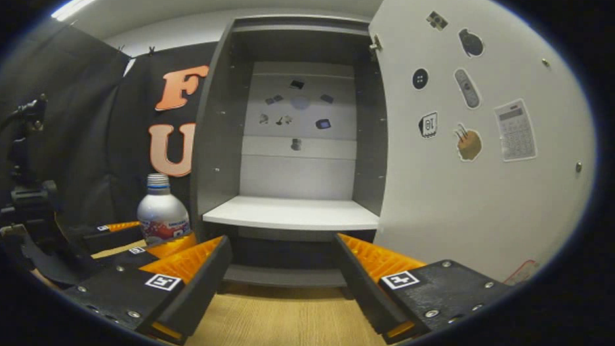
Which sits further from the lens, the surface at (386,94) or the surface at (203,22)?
the surface at (203,22)

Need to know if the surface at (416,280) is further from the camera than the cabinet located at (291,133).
no

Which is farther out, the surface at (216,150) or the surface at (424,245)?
the surface at (216,150)

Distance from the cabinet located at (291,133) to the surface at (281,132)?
0.032 m

